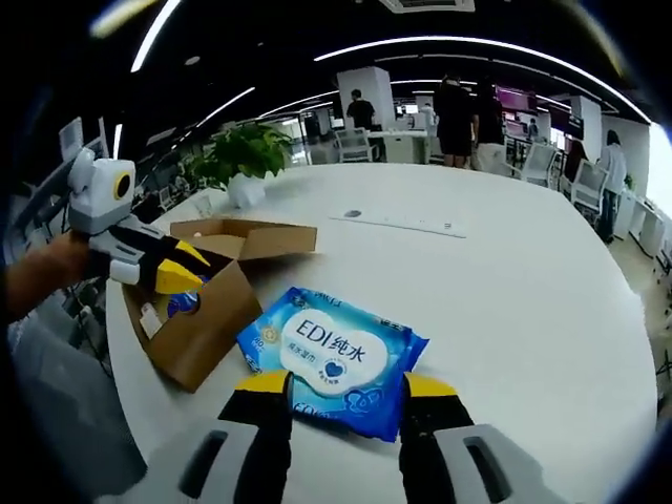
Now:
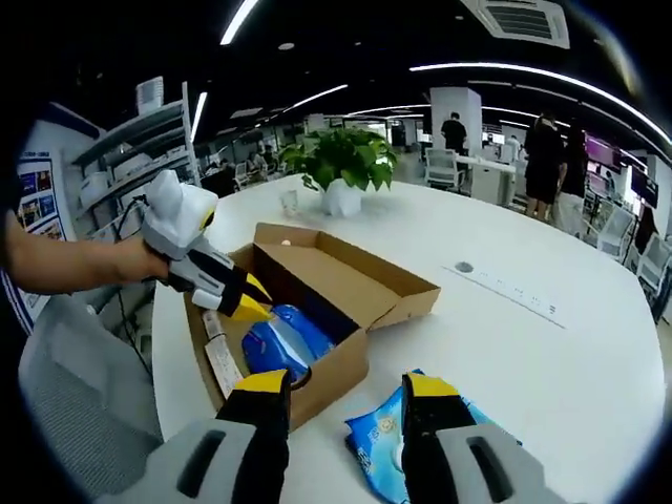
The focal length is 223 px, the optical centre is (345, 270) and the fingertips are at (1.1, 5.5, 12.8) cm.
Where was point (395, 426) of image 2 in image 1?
[279, 336]
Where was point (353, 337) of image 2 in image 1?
[229, 267]
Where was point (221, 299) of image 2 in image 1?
[139, 268]
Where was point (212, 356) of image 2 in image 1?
[144, 322]
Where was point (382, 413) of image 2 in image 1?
[262, 323]
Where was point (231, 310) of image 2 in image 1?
[153, 279]
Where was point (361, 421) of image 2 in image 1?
[244, 331]
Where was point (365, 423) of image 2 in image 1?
[248, 333]
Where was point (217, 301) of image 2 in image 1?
[136, 271]
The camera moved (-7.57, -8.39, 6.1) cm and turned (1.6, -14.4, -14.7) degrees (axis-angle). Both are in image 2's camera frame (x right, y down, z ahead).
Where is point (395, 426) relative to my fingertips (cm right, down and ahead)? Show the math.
In image 1: (279, 336)
Lens distortion: too large to triangulate
Depth by eye ≈ 16.4 cm
Right of the camera ≈ 4.6 cm
Down from the camera ≈ 14.4 cm
Offset = (right, down, depth) - fingertips = (4.6, 14.4, 16.4) - (1.1, 5.5, 12.8) = (3.5, 8.9, 3.6) cm
Would closing now pinch that exact spot? no
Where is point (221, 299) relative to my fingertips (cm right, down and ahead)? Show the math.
In image 1: (139, 268)
Lens distortion: too large to triangulate
Depth by eye ≈ 20.6 cm
Right of the camera ≈ -13.1 cm
Down from the camera ≈ 3.1 cm
Offset = (right, down, depth) - fingertips = (-13.1, 3.1, 20.6) - (1.1, 5.5, 12.8) = (-14.2, -2.4, 7.8) cm
Would closing now pinch that exact spot? no
